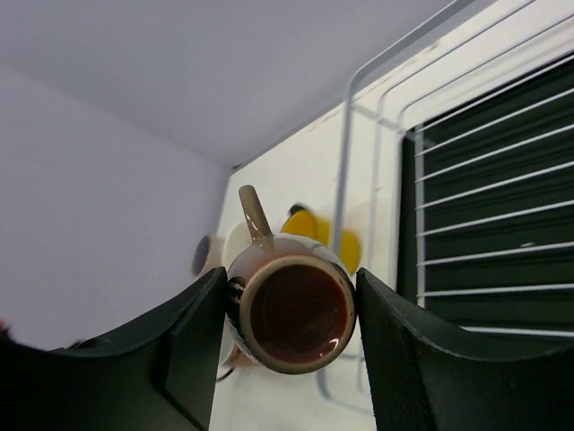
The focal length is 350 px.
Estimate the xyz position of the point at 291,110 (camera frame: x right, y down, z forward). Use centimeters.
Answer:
(-0.5, -23.3, 74.5)

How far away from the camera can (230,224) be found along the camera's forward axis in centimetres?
89.9

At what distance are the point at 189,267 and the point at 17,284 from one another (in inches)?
14.26

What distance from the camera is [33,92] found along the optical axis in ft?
2.592

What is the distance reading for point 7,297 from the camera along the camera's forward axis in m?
0.698

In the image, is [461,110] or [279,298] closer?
[279,298]

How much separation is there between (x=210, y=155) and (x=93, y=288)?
449 mm

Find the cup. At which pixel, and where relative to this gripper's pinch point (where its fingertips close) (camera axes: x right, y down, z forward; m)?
(292,314), offset (0.001, 0.014, -0.029)

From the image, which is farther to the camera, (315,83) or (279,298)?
(315,83)

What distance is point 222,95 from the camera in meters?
0.737

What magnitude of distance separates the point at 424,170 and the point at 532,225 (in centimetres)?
12.4

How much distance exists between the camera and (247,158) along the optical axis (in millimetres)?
967

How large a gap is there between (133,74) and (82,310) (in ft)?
1.703

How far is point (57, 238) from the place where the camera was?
2.516 ft

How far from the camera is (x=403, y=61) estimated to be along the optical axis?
0.541 meters

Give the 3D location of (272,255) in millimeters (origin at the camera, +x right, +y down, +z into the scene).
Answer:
(-8, 12, 123)

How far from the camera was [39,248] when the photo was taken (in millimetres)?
744

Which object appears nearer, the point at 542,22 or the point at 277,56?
the point at 542,22
